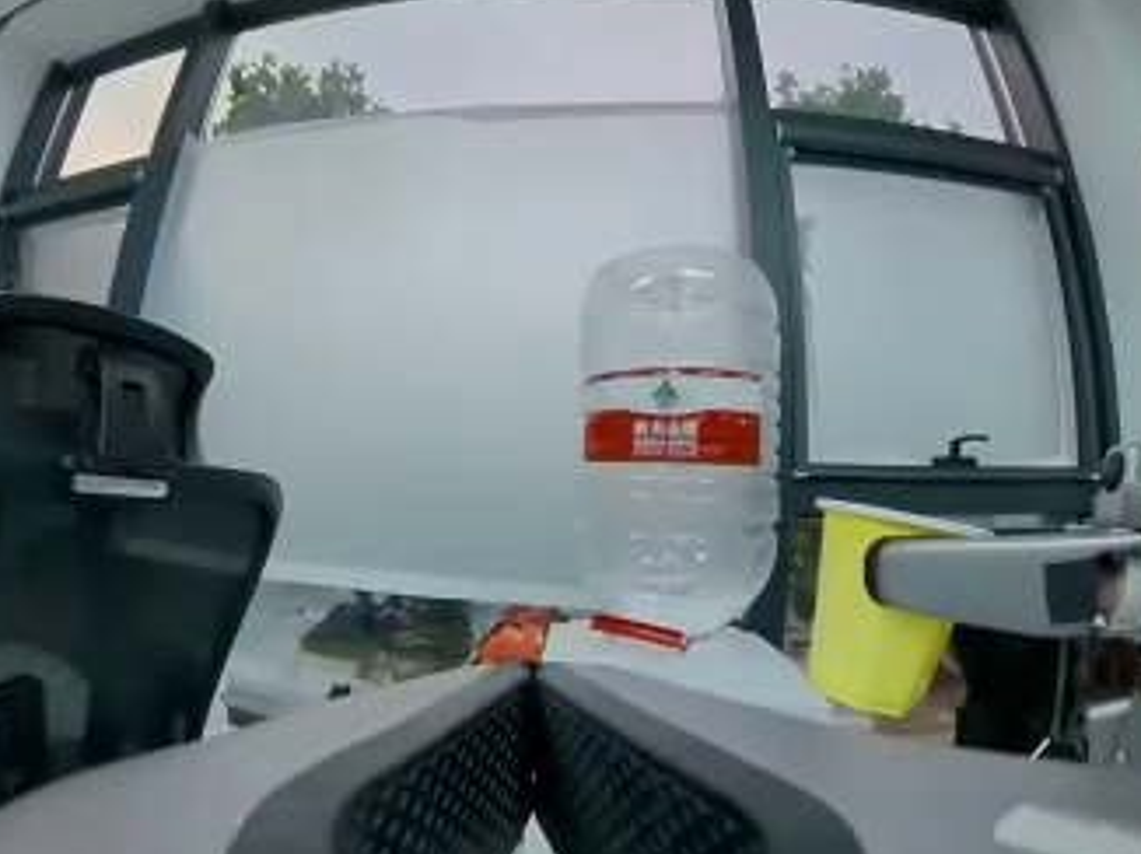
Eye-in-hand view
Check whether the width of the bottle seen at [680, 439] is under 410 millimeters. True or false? True
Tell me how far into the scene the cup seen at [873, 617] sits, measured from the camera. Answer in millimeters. 176 millimeters
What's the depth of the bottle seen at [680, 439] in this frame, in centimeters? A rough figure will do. 51 centimeters
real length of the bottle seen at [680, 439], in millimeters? 409 millimeters
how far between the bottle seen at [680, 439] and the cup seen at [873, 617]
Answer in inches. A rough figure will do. 13 inches
